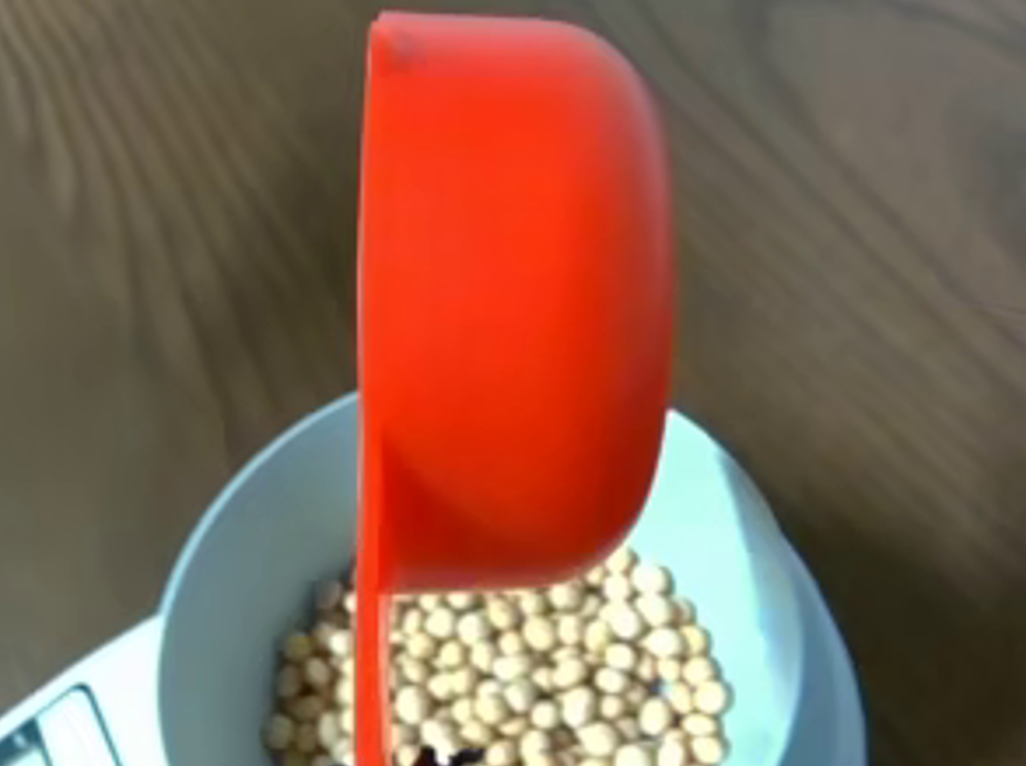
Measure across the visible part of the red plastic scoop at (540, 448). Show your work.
Real span ≈ 2.9 cm
Endpoints: (360, 447), (655, 449)
Span in the image = √((655 − 360)² + (449 − 447)²) = 295 px
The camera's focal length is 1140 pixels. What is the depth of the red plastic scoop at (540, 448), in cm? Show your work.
Depth = focal length × real span ÷ span in the image = 1140 × 2.9 ÷ 295 = 11.2 cm
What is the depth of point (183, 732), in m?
0.222
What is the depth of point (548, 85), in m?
0.113
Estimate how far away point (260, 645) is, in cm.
24.8
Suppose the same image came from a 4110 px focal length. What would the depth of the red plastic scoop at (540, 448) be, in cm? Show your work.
Depth = focal length × real span ÷ span in the image = 4110 × 2.9 ÷ 295 = 40.4 cm
